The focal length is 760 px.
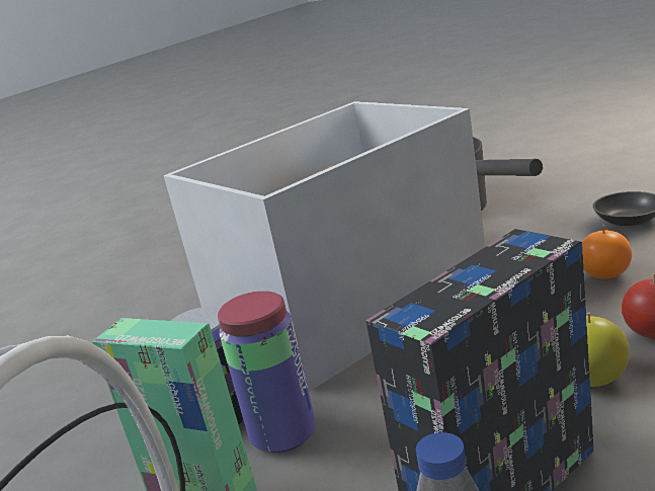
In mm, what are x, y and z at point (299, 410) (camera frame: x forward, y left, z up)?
(704, 26, -154)

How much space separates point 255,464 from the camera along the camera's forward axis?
70.7cm

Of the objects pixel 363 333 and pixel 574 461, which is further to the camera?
pixel 363 333

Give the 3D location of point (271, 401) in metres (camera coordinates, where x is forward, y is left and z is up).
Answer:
(0.687, 0.051, -0.142)

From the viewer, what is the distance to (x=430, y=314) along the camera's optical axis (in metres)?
0.506

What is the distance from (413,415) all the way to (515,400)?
82mm

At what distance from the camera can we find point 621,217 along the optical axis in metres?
1.002

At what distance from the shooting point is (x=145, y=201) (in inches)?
61.65

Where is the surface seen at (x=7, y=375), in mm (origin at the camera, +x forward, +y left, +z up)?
(379, 162, -66)

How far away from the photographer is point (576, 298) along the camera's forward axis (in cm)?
57.4

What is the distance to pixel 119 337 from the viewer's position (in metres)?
0.603

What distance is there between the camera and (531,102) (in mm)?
1698

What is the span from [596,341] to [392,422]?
251mm

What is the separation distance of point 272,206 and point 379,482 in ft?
0.894

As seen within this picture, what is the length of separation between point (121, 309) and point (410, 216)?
0.475 m

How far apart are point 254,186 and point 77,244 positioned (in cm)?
59.1

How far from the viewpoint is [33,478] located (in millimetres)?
751

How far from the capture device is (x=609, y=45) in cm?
208.7

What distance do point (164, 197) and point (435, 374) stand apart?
117.3cm
